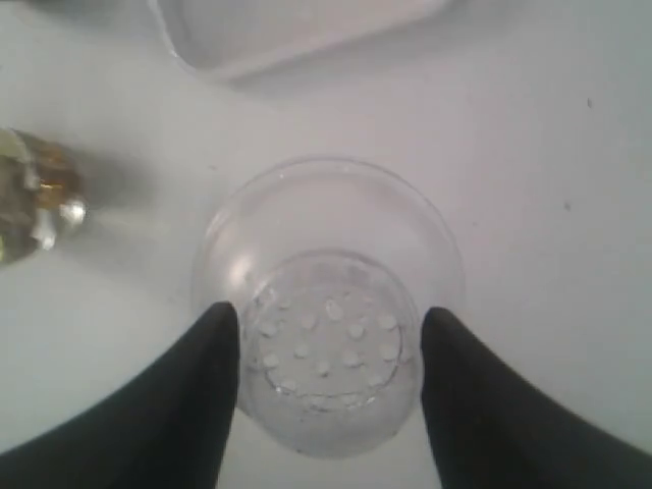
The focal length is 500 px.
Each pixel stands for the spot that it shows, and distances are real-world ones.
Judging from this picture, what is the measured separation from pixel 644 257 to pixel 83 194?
1.108 ft

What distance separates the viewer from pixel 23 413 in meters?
0.35

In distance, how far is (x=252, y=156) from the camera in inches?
12.05

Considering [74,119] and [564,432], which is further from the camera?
[74,119]

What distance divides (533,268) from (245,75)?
203 mm

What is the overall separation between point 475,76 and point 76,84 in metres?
0.24

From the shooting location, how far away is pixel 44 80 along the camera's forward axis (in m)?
0.31

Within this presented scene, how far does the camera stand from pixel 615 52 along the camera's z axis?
0.27 metres

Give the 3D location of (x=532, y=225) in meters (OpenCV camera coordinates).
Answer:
(0.119, 0.002, 0.289)

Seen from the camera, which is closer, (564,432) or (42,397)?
(564,432)

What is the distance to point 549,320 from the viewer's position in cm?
29.7

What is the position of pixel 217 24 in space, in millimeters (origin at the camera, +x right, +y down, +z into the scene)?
(-62, -115, 294)

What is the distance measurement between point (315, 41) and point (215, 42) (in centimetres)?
6.1

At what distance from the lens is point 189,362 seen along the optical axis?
8.8 centimetres

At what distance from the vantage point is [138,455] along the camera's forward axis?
6.1 cm

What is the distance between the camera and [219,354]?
99mm

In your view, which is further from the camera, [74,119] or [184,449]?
[74,119]

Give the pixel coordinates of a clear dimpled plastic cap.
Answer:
[326, 306]
